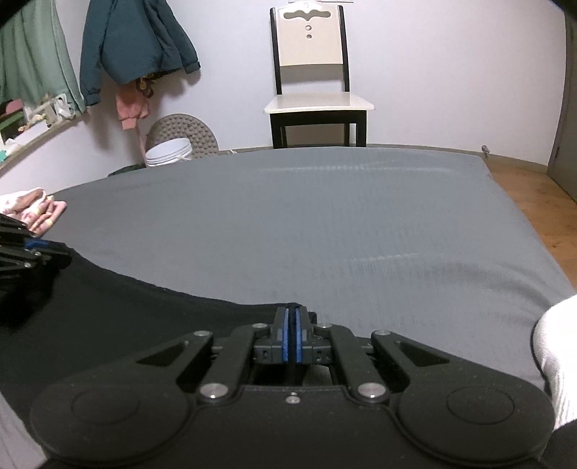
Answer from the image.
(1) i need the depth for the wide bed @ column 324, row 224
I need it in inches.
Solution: 11.0 in
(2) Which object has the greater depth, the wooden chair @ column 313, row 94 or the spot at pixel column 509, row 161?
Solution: The spot at pixel column 509, row 161
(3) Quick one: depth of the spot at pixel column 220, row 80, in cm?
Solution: 121.1 cm
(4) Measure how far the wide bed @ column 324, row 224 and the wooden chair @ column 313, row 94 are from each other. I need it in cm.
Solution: 112.0 cm
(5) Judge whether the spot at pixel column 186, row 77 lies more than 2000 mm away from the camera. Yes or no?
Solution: No
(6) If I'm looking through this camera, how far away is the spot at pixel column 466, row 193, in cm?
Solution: 31.5 cm
